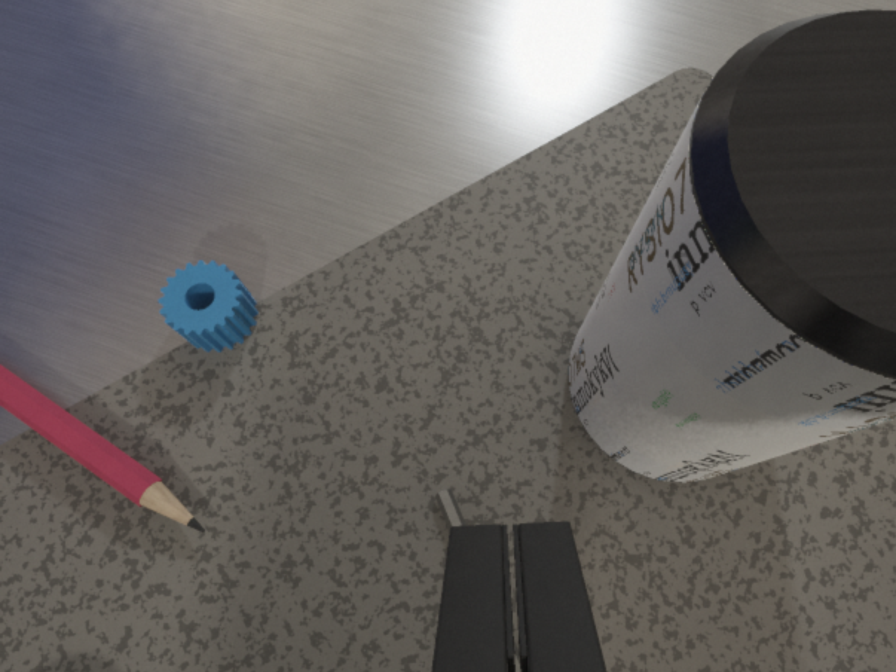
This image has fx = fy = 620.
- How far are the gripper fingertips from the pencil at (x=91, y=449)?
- That's about 155 millimeters.
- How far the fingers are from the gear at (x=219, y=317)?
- The fingertips are 140 millimeters from the gear at (x=219, y=317).
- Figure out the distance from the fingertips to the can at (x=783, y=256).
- Looks like 60 millimeters.
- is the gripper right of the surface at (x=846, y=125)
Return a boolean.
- False
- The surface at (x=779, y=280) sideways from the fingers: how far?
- From here, 36 millimeters right.
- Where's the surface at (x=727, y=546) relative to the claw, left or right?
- Right, I think.
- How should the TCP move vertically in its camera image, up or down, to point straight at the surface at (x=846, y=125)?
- Direction: up.
